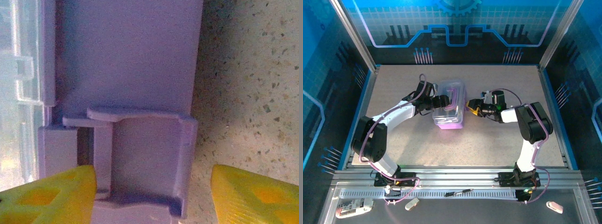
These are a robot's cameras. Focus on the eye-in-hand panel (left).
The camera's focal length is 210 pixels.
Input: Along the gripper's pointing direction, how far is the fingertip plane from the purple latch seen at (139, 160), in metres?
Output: 0.008 m
